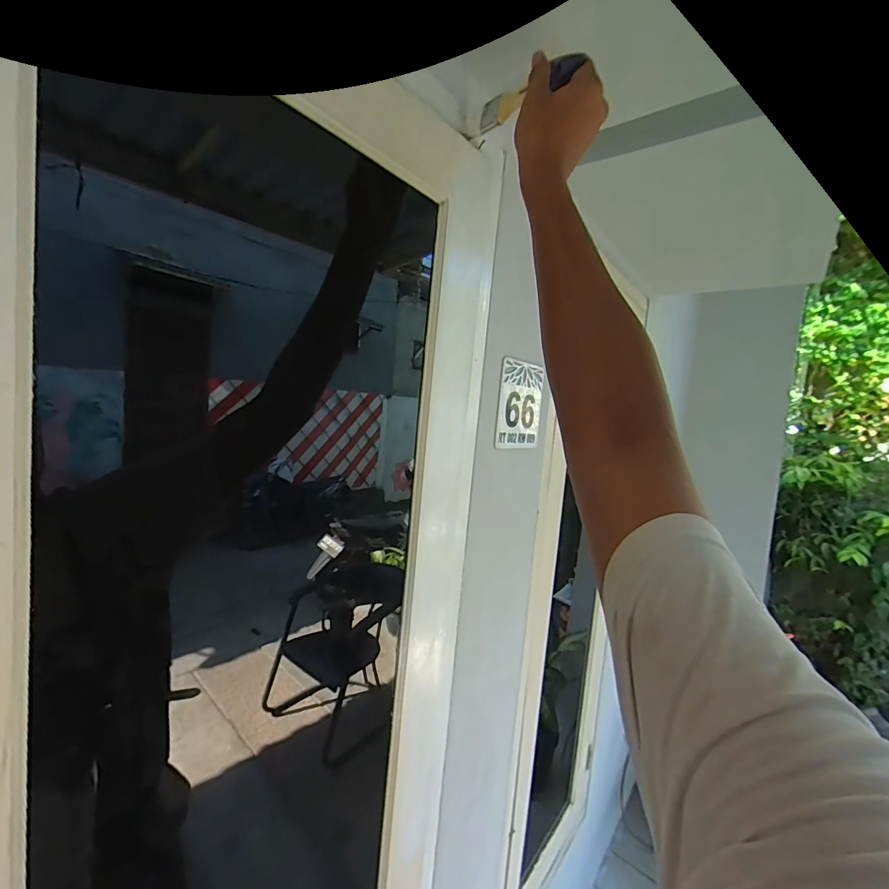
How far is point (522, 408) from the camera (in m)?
0.729
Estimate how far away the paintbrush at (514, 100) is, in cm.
46.5
